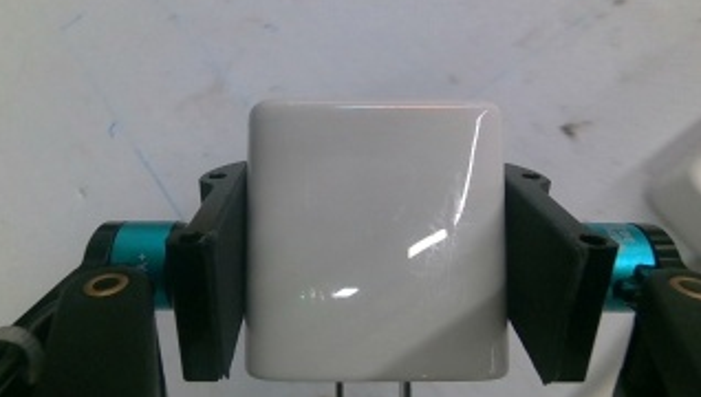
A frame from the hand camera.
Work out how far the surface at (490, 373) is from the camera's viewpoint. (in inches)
3.6 inches

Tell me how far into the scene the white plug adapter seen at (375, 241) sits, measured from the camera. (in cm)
9.1 centimetres

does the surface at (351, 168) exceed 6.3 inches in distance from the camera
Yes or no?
no

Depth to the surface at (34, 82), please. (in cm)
23.8 centimetres

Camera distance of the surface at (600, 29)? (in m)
0.240 metres

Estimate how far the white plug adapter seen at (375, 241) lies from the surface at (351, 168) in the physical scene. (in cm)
1.5 centimetres

